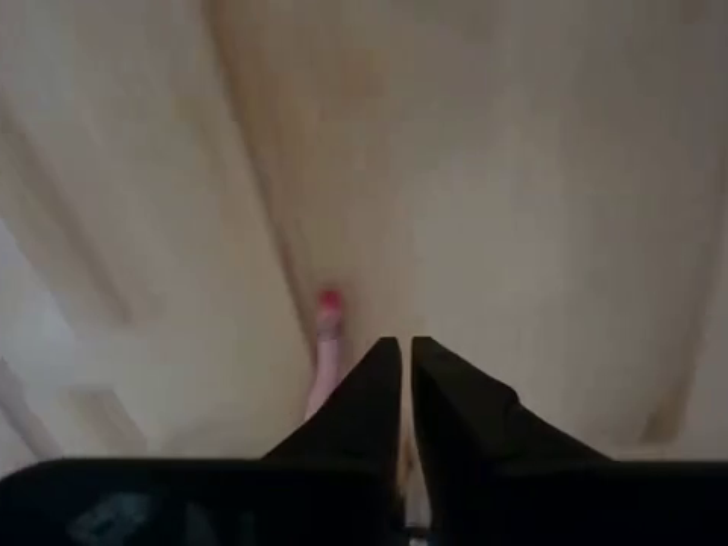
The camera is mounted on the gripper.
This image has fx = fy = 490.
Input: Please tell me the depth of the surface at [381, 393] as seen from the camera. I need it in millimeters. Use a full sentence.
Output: The surface at [381, 393] sits 76 millimeters from the camera.
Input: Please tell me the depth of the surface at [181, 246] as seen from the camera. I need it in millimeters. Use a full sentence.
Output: The surface at [181, 246] sits 162 millimeters from the camera.
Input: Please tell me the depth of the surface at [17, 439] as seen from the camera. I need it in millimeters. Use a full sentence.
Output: The surface at [17, 439] sits 224 millimeters from the camera.
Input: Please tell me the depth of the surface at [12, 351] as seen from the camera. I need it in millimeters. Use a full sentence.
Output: The surface at [12, 351] sits 194 millimeters from the camera.
